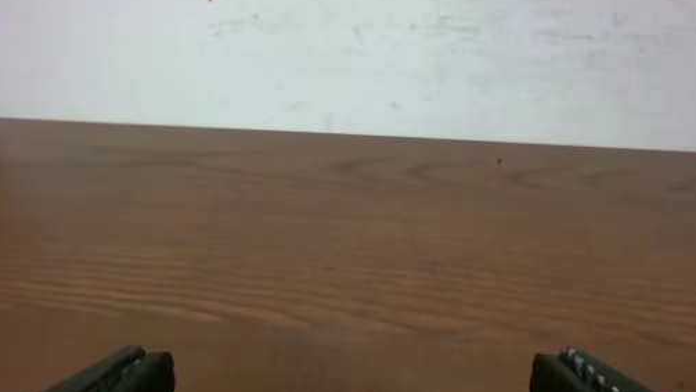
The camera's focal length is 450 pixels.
The camera sees the white wall @ (352, 38) at a depth of 56 centimetres.
The 3D distance between the spot at (500, 259) and the spot at (306, 208) comes to 19 centimetres.
The estimated depth of the spot at (220, 223) from the camera is 43 centimetres.
From where the picture was taken, the spot at (306, 208) is about 46 centimetres away.
The spot at (231, 225) appears at a camera distance of 43 centimetres.
For the spot at (480, 140) versus the spot at (500, 259), the deeper object is the spot at (480, 140).
The Euclidean distance from the white wall @ (352, 38) to the spot at (480, 140) measures 22 centimetres.
